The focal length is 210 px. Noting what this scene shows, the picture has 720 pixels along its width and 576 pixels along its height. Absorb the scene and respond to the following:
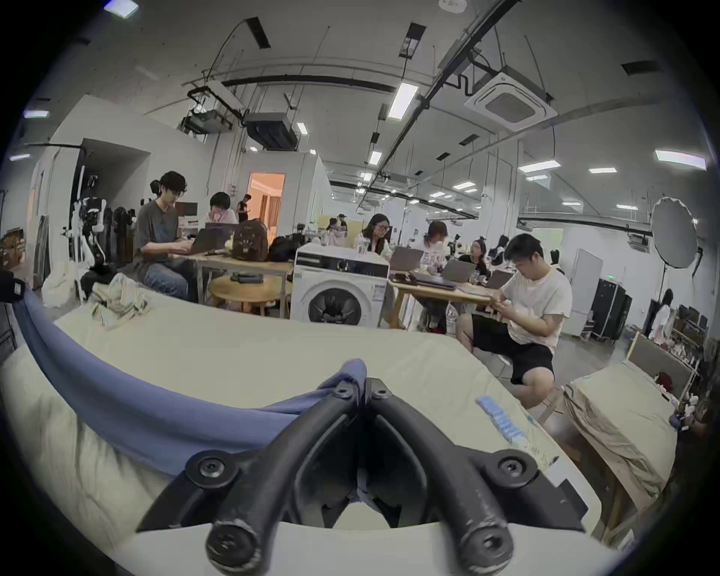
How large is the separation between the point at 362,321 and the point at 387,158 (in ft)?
20.613

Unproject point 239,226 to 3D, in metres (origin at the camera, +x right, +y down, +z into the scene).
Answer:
(-0.779, -0.396, 1.197)

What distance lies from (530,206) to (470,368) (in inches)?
297.52

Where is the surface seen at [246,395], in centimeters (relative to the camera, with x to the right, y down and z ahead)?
(-29.3, 27.7, 45.8)

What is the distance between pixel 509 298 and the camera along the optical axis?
1.232 meters

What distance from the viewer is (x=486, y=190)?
5.387 metres

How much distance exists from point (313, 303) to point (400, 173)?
24.784 feet

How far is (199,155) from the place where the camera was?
12.606ft

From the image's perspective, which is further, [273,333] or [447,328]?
[447,328]

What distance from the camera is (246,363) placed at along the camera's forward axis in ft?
1.895

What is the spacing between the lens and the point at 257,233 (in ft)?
3.996

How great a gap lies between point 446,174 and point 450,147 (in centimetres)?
109.9

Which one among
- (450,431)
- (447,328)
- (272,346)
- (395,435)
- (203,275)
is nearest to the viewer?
(395,435)

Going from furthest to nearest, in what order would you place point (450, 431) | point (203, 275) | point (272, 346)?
point (203, 275) → point (272, 346) → point (450, 431)

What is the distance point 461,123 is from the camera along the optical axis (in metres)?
4.632

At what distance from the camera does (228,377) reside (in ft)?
1.628

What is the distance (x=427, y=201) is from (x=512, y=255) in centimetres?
695.4

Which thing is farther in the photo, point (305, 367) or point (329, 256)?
point (329, 256)

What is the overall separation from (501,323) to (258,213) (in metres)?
6.156

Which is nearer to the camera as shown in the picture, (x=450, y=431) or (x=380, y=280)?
(x=450, y=431)

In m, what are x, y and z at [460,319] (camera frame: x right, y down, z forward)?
(0.687, 0.213, 1.349)

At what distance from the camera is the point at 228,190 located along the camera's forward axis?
15.573 ft

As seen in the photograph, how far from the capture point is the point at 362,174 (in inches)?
270.98
